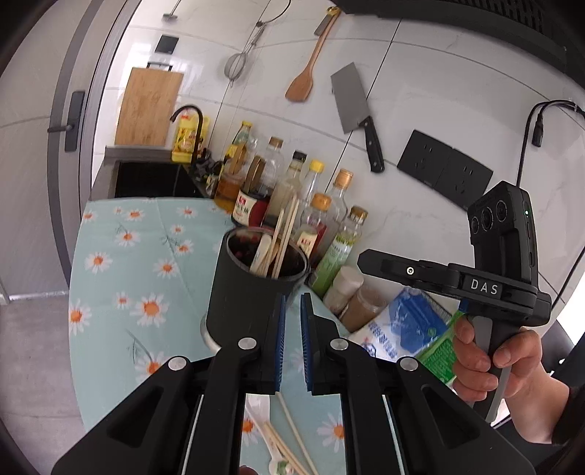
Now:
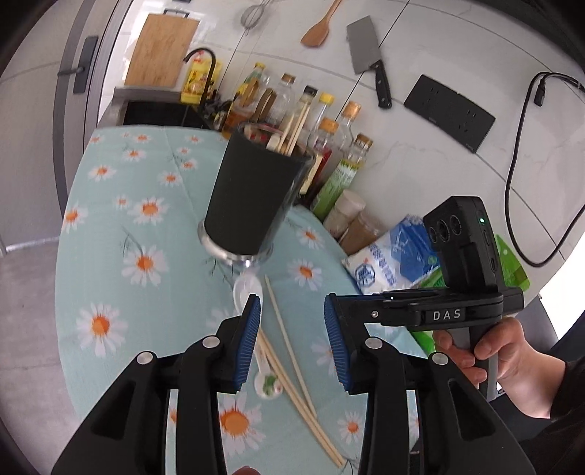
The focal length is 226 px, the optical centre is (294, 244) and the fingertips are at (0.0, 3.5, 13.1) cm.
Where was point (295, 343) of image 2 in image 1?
[302, 430]
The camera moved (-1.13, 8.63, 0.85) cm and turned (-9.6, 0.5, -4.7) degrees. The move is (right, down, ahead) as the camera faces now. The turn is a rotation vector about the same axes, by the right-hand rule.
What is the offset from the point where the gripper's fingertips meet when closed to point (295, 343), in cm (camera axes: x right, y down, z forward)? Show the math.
Match in image 1: (302, 430)
Lens distortion: too large to triangulate
Depth by eye ≈ 25.4 cm
Right of the camera ≈ 0.2 cm
Down from the camera ≈ 11.9 cm
Offset = (right, down, depth) - fingertips = (0.2, 11.9, 25.4) - (0.0, 3.5, 13.1) = (0.2, 8.4, 12.3) cm
Is that point where the fingertips would close? no
